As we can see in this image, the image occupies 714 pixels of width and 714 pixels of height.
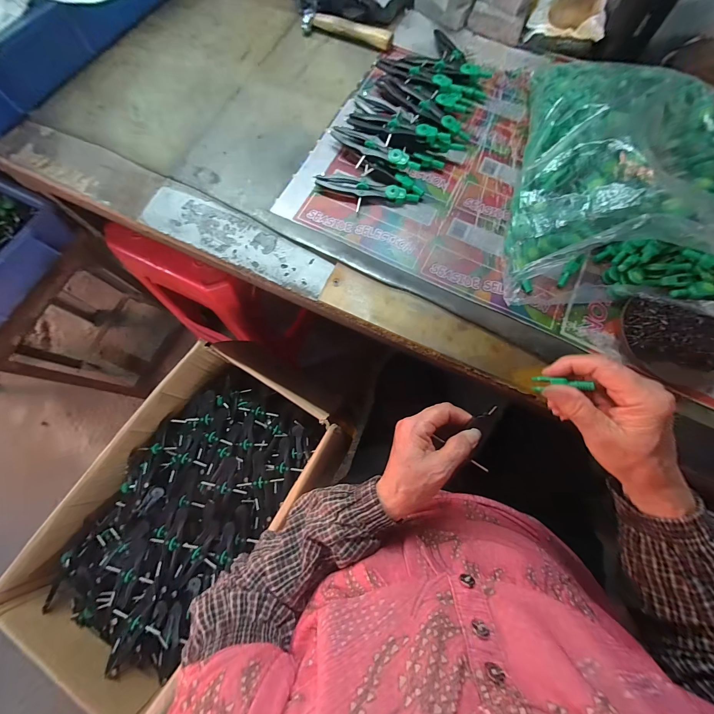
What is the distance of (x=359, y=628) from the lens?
22.0 centimetres

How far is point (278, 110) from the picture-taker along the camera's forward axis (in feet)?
1.494

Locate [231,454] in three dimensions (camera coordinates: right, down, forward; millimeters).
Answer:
(-211, 165, 506)

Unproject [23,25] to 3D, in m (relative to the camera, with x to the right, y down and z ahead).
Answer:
(-0.455, -0.452, 0.410)

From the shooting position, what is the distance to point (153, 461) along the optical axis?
0.495m

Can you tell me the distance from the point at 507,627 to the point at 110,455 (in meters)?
0.556

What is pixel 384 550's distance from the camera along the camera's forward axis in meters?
0.294

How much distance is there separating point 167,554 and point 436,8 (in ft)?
3.171

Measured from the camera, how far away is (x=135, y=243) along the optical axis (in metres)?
0.536

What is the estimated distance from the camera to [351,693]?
17.9 centimetres

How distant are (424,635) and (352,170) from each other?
1.639ft

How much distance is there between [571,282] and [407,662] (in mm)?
417

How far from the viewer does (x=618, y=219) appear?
1.204 feet

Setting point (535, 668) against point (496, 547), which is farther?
point (496, 547)

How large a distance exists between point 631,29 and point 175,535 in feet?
3.377

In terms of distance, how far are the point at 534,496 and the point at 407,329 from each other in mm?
385

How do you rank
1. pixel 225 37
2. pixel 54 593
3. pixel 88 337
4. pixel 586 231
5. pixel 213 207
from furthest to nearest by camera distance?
pixel 88 337
pixel 225 37
pixel 54 593
pixel 213 207
pixel 586 231

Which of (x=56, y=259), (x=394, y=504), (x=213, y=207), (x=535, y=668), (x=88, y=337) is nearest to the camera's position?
(x=535, y=668)

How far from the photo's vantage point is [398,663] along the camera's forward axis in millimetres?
195

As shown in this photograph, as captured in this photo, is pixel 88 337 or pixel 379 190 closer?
pixel 379 190

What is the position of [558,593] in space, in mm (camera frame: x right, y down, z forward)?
(166, 194, 247)

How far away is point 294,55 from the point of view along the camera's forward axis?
49.7 centimetres
